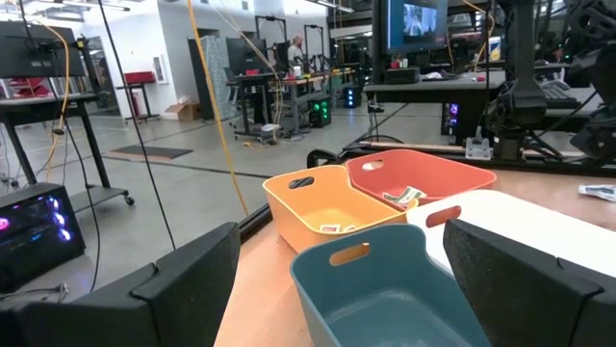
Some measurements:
Lateral shift needed to align the end effector with the teal bin @ <381, 299>?
1: left by 66 mm 2: right by 66 mm

2

Robot, how far forward along the gripper's pointing direction is the teal bin @ <381, 299> from your fingertips?
1: 378 mm 2: 176 mm

2

What's the forward offset of the orange bin @ <323, 202> from the fingertips along the tool axis?
1: 94 mm 2: 193 mm 3: 819 mm 4: 398 mm

4

Compute the up-down displacement of the teal bin @ <381, 299> from the gripper's pointing axis in the gripper's own frame.
1: down by 185 mm 2: up by 185 mm

1

